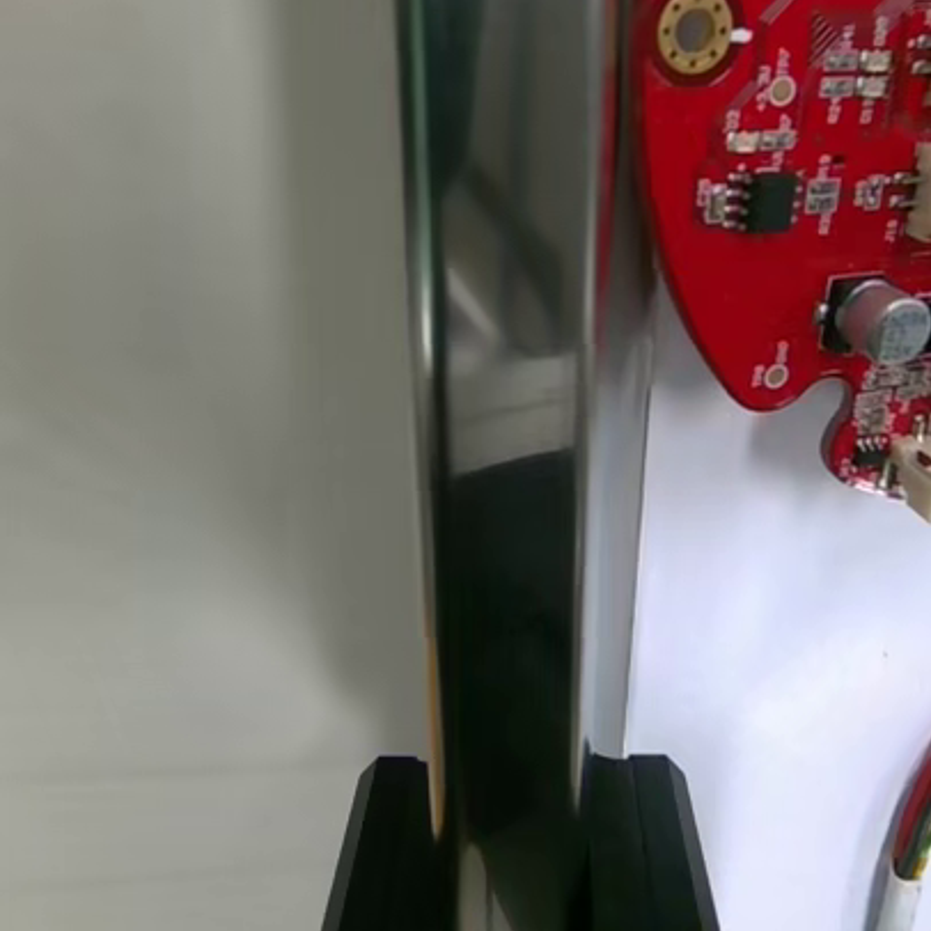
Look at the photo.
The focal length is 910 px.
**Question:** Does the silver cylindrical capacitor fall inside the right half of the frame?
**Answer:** yes

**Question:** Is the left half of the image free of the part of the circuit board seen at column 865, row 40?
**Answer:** yes

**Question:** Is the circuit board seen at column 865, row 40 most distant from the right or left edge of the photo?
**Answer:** left

